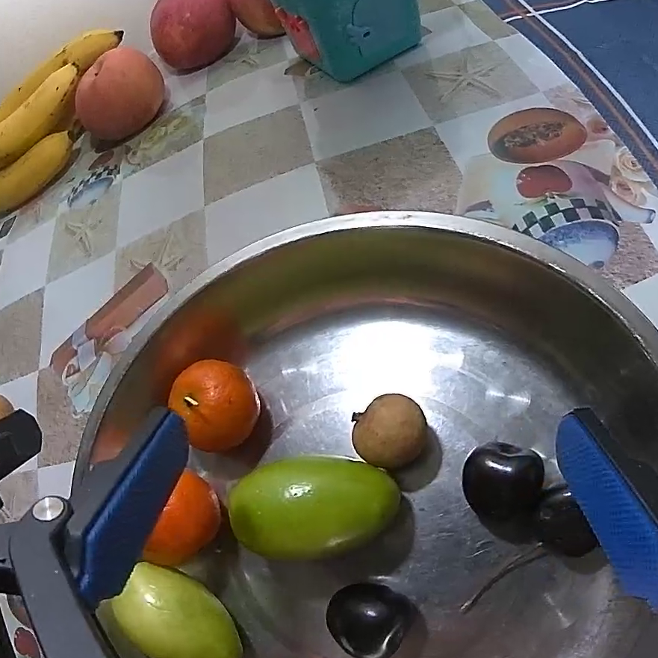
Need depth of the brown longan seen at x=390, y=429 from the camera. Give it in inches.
5.6 in.

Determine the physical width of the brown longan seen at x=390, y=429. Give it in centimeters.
2.6 cm

